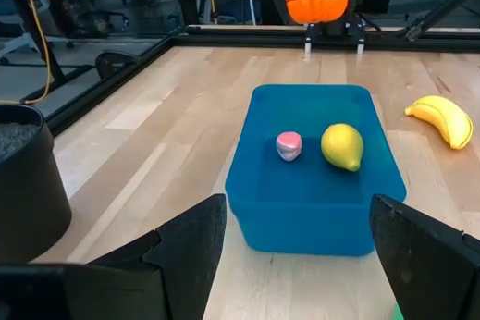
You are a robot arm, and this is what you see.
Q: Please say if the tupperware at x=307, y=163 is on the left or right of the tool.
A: right
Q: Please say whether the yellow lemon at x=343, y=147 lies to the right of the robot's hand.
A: yes
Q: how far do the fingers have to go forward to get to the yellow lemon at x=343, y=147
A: approximately 188 millimetres
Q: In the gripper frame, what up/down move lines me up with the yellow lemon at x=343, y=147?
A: 38 millimetres down
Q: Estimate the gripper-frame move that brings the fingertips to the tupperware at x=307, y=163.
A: 27 millimetres right, then 64 millimetres down, then 214 millimetres forward
